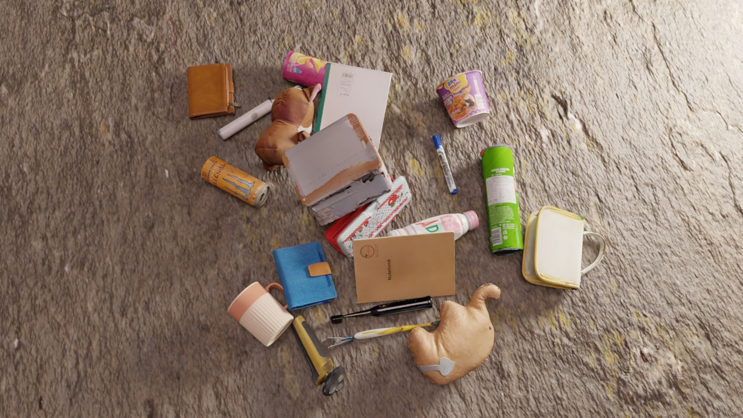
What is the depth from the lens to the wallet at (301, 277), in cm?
110.0
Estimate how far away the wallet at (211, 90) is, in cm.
124.6
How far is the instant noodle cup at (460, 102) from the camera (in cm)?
120.9
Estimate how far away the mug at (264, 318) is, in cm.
108.0
